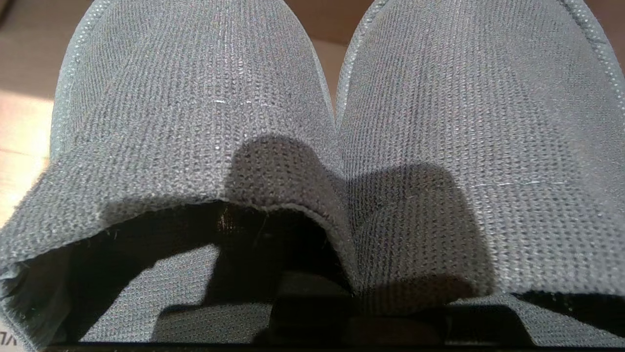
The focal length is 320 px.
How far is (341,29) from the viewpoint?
709mm

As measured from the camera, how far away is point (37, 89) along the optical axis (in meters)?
0.639

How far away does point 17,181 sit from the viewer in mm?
599

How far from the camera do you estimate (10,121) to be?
2.039 feet

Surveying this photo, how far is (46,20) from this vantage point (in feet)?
2.203

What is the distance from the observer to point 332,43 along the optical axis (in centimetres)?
70.4

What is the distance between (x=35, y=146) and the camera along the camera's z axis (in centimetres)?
61.5
